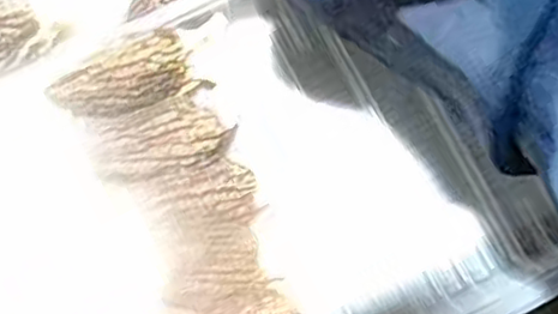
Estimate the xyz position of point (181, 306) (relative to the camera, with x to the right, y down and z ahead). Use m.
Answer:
(-0.042, 0.065, 0.334)

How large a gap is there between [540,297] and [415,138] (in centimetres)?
9.8

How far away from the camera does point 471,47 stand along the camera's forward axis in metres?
0.28

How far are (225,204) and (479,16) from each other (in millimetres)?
145

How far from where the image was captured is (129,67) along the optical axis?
0.35m

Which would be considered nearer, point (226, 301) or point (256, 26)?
point (226, 301)

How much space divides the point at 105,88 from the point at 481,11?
6.67 inches

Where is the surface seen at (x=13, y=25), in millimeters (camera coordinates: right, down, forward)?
(-131, -65, 378)

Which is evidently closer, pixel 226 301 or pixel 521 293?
pixel 226 301

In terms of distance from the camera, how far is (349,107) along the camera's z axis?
418mm

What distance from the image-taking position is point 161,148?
34.9 cm

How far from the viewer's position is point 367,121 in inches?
16.42

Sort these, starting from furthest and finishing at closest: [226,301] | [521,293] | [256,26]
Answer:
[256,26] → [521,293] → [226,301]

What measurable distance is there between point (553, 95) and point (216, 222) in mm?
149

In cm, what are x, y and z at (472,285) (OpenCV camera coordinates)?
(9.2, 6.3, 38.7)

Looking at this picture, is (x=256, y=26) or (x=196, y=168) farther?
(x=256, y=26)

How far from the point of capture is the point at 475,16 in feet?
0.88

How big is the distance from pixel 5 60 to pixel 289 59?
0.15 meters

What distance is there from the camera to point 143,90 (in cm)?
36.0

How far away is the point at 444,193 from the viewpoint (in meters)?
0.41

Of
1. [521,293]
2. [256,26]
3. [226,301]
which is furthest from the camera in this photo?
[256,26]

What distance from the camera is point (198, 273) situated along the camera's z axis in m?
0.34
